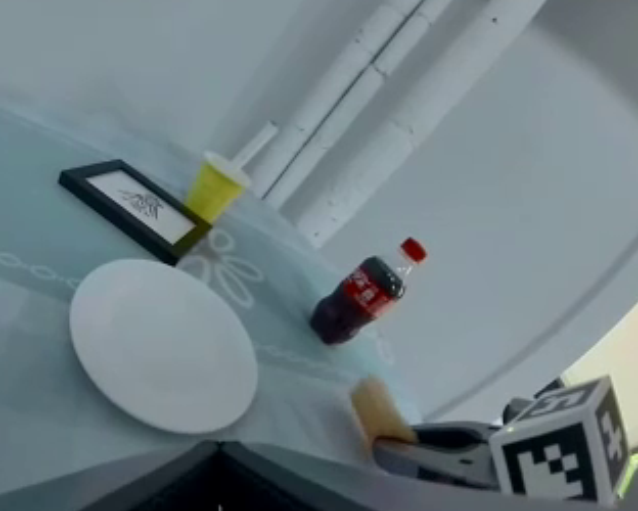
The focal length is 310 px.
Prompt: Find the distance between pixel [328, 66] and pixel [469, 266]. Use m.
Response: Around 0.567 meters.

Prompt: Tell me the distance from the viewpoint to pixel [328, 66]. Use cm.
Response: Around 69.2 centimeters.

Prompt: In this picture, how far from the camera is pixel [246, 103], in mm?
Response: That's 916 millimeters.

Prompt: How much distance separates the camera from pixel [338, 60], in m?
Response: 0.675 meters or so.

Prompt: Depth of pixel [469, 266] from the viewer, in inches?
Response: The camera is 30.9 inches from pixel [469, 266].

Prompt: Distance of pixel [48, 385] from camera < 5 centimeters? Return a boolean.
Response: False

